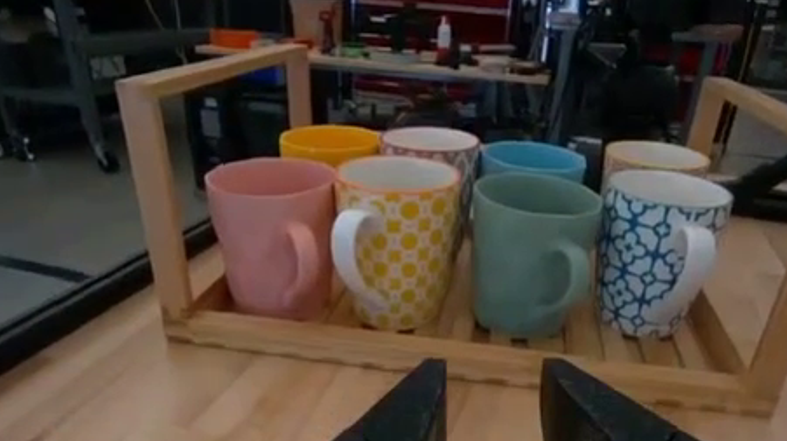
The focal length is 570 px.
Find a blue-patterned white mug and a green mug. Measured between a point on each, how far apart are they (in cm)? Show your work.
Blue-patterned white mug: pixel (655, 253), depth ~ 37.4 cm
Green mug: pixel (533, 253), depth ~ 35.5 cm
Offset in the image plane ~ 8.4 cm
Depth offset = 37.4 - 35.5 = 1.9 cm
Total distance = sqrt(offset in the image plane**2 + depth offset**2) = sqrt(8.4**2 + 1.9**2) = 8.6 cm
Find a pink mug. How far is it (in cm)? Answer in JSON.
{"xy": [264, 234], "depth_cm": 35.8}
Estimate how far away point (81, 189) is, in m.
3.174
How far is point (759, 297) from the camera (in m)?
0.496
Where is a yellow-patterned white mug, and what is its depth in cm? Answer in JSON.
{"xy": [398, 234], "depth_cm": 35.8}
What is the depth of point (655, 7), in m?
0.476
